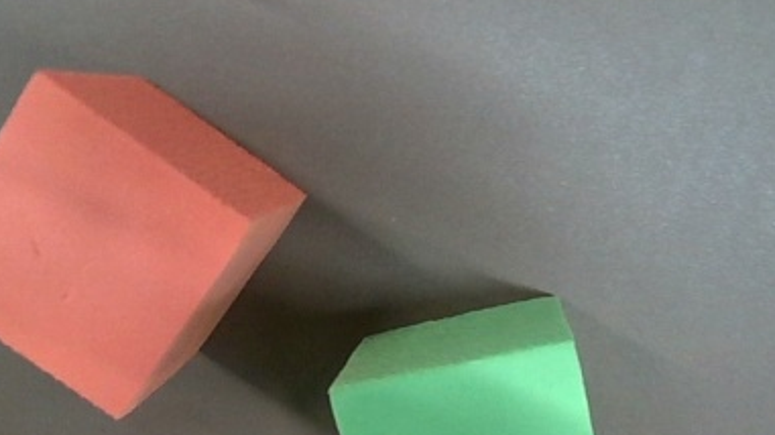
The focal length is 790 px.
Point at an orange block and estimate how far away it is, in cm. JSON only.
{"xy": [106, 238], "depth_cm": 18.0}
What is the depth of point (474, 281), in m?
0.238
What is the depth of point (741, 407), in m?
0.241
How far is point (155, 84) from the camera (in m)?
0.230
